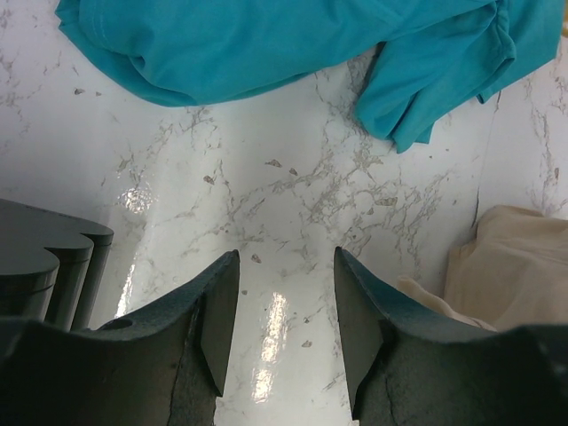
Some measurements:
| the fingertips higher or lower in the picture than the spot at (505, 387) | higher |
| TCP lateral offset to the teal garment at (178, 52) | left 8.1 cm |
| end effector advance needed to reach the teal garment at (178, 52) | 17.7 cm |
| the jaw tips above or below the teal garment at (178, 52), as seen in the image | below |
